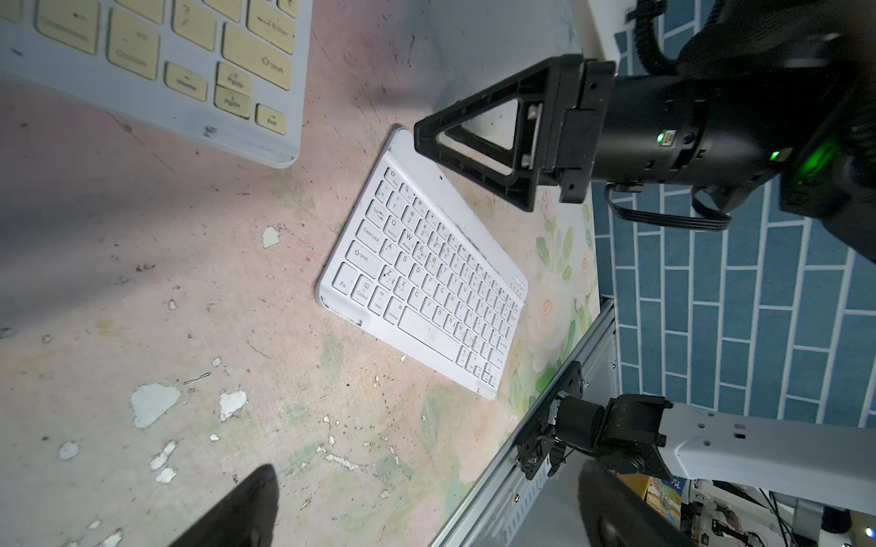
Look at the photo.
Q1. Determine the left-right offset of the yellow-keyed keypad near (132,50) from the fingertips. (in cm)
A1. left 10.7

Q2. How far is it, along the gripper's heading, from the fingertips to the yellow-keyed keypad near (132,50)? (in cm)
A2. 7.4

